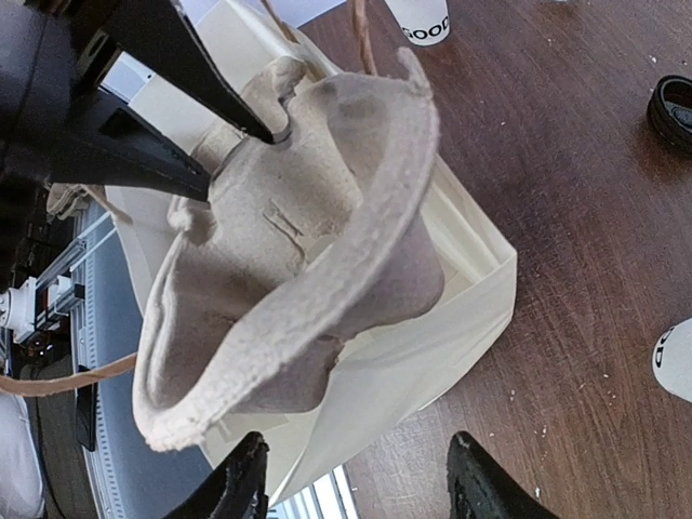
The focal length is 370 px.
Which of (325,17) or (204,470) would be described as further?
(325,17)

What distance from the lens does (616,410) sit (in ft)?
0.832

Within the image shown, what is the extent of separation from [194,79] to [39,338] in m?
0.999

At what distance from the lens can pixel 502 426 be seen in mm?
295

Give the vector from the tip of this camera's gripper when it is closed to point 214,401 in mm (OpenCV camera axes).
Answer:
(-27, -28, -31)

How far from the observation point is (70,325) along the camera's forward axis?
62.7cm

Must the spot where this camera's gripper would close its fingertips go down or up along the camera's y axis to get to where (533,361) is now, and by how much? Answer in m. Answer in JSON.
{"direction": "down", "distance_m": 0.041}

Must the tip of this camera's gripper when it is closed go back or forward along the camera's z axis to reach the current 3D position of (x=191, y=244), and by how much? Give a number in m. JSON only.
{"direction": "forward", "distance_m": 0.039}

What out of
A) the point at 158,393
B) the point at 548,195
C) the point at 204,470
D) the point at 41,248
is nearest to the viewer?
the point at 158,393

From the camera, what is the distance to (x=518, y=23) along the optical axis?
1.272 ft

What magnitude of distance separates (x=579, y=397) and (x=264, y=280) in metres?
0.300

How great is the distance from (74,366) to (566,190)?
0.885m

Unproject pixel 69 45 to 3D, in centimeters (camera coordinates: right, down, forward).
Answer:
(-7.9, -5.9, 7.0)

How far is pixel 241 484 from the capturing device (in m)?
0.070

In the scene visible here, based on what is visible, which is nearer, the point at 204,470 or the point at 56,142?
the point at 56,142

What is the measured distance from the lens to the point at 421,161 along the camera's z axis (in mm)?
72

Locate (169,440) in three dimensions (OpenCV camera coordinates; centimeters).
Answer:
(-4.0, 4.0, 6.7)

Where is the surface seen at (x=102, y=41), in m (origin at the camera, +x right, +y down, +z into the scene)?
(-0.076, -0.066, 0.081)

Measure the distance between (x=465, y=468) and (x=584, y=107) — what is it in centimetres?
40.8

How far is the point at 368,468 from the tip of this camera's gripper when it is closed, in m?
0.290

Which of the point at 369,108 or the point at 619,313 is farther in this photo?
the point at 619,313

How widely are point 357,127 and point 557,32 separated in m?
0.448

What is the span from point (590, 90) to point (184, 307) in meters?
0.448

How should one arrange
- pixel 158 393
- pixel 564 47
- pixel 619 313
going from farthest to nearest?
pixel 564 47
pixel 619 313
pixel 158 393

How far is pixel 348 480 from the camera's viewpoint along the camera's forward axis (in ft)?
1.101

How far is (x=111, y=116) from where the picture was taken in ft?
0.353

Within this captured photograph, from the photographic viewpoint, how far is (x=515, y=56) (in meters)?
0.379
